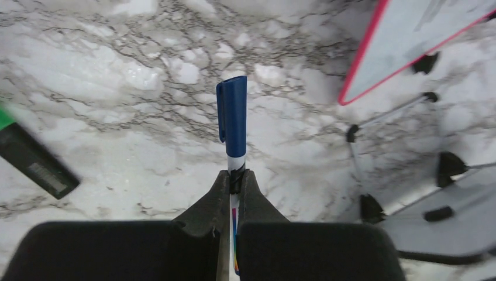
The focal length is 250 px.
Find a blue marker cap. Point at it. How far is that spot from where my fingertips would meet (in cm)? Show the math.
Where the fingertips would meet: pixel (238, 175), depth ≈ 14.9 cm
Blue marker cap: pixel (231, 88), depth ≈ 11.6 cm
Ahead = object depth - fingertip depth = 11.6 - 14.9 = -3.3 cm
Right of the fingertips ≈ -0.1 cm
Down from the fingertips ≈ -4.4 cm
Distance = √(ahead² + right² + down²) = √((-3.3)² + (-0.1)² + (-4.4)²) = 5.5 cm
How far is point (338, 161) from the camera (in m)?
0.341
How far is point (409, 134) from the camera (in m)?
0.373
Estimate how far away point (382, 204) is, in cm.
38.5
